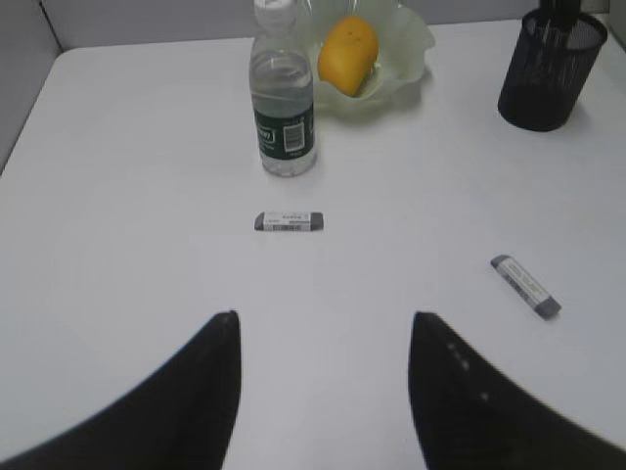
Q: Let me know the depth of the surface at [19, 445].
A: 33.8cm
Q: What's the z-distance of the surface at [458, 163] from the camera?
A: 50.5cm
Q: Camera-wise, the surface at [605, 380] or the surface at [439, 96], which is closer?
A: The surface at [605, 380]
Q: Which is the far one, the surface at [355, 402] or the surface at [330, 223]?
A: The surface at [330, 223]
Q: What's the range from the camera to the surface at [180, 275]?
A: 42.4cm
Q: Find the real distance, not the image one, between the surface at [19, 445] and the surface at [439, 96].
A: 52.7cm
